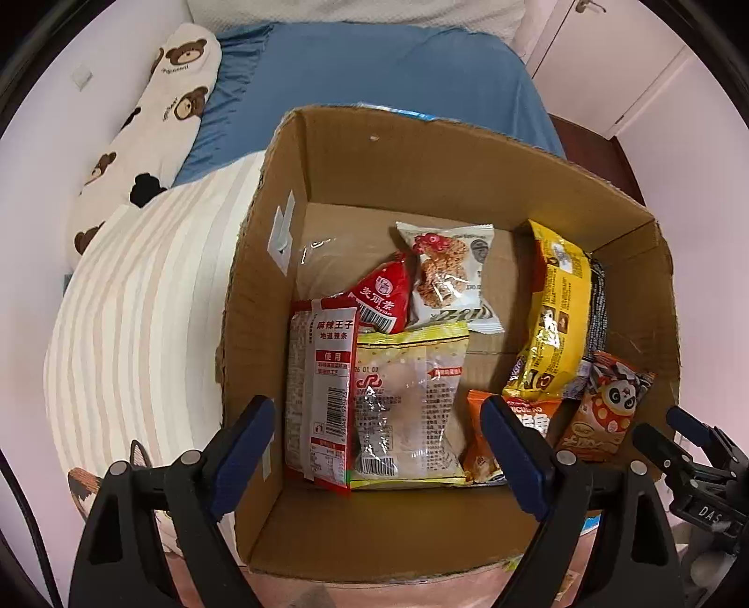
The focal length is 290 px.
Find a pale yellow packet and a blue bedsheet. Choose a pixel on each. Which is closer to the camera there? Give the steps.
Pale yellow packet: at (410, 402), depth ≈ 17.9 cm
Blue bedsheet: at (375, 70), depth ≈ 67.3 cm
Compare the depths: 17.9 < 67.3
Closer to the camera: pale yellow packet
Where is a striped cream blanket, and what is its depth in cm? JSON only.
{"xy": [141, 304], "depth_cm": 19.9}
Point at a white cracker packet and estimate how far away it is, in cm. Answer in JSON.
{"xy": [447, 276], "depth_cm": 19.9}
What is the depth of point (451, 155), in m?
0.167
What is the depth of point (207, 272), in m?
0.210
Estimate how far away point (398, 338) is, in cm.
19.0
